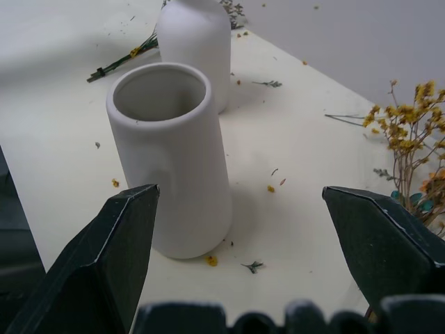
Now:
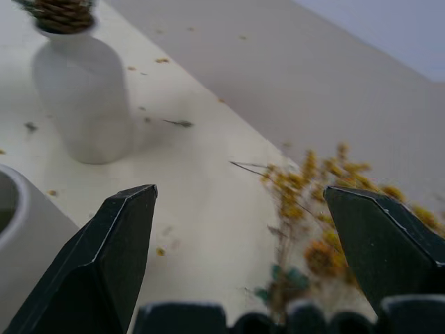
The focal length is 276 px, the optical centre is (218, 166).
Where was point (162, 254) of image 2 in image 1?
[272, 191]
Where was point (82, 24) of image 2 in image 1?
out of view
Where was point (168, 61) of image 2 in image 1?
[249, 34]
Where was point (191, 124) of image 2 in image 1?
[280, 84]
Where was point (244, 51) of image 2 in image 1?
[319, 20]
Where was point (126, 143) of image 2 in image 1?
[225, 99]
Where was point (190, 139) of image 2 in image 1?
[280, 96]
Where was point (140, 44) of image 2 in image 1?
hidden
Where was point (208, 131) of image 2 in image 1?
[296, 89]
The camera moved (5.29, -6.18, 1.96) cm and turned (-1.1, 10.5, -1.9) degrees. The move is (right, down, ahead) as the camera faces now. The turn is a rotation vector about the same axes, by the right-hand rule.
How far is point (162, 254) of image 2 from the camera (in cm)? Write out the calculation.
Match in image 1: (272, 191)
Lens distortion: small
Without the rotation = (272, 191) rotated by (1.1, -10.5, 1.9) degrees = (220, 186)
Disparity in y = 186 - 254 = -68 px
Pixels from centre = 186 - 166 = 20 px
Depth = (focal length * move down - pixels from centre * move ahead) / disparity = (276 * (-6.18) - 20 * 1.96) / (-68) = (-1705.68 - 39.2) / (-68) = -1744.88 / (-68) = 25.7 cm
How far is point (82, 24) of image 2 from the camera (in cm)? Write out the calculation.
Match in image 1: out of view, so can't triangulate
Depth by eye ≈ 20.5 cm
